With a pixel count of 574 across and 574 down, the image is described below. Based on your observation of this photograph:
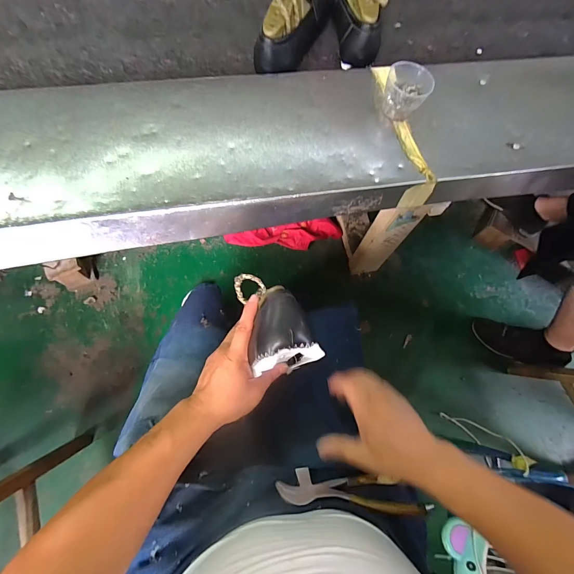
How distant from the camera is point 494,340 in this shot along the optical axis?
41.30 inches

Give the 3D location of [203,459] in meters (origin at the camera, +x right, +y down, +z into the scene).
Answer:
(-0.108, 0.225, 0.407)

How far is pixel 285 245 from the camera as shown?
1147 millimetres

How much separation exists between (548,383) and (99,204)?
52.40 inches

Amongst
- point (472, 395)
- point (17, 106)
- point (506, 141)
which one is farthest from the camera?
point (472, 395)

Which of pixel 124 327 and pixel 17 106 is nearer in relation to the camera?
pixel 17 106

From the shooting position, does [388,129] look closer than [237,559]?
No

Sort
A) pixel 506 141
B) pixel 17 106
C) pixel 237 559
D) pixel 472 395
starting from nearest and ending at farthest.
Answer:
pixel 237 559
pixel 17 106
pixel 506 141
pixel 472 395

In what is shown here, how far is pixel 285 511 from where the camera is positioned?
1.205 feet

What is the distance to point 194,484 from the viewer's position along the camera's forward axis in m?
0.38

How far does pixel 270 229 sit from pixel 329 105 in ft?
2.23

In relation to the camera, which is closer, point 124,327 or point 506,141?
point 506,141

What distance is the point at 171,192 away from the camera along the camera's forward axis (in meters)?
0.40

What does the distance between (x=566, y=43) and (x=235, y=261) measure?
0.97 meters

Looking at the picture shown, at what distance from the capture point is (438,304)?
109.8cm

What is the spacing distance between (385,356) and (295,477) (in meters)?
0.71

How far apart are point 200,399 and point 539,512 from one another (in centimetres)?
35.5

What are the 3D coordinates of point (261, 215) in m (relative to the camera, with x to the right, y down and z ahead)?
(-0.034, -0.095, 0.416)

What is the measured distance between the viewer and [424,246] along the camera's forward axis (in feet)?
3.73

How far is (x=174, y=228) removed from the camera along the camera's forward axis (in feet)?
1.32

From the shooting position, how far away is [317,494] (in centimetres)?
38.9

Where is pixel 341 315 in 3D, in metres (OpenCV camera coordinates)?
(0.091, 0.047, 0.520)

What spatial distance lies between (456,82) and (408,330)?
0.76m
